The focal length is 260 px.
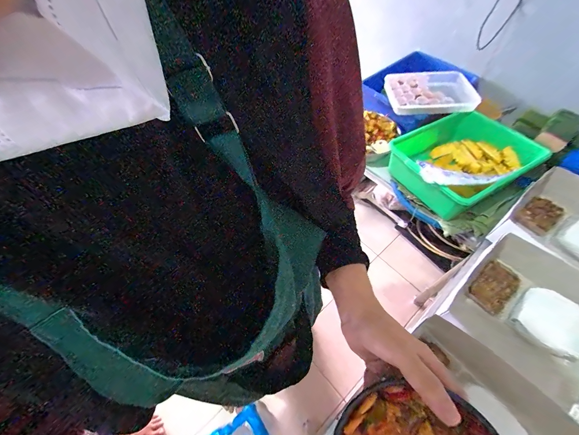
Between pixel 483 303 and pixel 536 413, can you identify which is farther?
pixel 483 303

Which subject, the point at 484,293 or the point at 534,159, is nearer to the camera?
the point at 484,293

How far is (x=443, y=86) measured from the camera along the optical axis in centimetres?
93.3

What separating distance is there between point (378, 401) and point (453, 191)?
0.606 metres

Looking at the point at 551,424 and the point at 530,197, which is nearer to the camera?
the point at 551,424

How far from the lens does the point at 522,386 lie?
0.333 metres

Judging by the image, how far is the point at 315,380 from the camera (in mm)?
1038

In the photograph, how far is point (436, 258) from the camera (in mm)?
1240

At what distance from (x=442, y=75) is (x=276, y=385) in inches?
44.79

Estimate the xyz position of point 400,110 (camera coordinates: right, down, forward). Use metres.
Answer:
(0.392, -0.376, 0.901)

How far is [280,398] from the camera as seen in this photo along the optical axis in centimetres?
102.8

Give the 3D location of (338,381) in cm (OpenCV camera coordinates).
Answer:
(19.8, 65.5, 102.4)

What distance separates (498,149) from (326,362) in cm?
101.5

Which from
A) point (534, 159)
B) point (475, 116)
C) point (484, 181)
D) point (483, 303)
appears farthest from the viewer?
point (475, 116)

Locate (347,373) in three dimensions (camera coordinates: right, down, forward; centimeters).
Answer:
(23.2, 62.6, 102.5)

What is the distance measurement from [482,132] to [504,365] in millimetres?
776

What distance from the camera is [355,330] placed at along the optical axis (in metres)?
0.280

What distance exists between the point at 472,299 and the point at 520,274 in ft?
0.339

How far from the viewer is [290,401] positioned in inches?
39.70

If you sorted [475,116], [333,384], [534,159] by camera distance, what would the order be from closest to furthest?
[534,159] → [475,116] → [333,384]

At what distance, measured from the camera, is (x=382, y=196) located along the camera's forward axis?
132.3cm

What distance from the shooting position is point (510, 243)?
45.0cm

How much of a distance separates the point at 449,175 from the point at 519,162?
1.061 ft
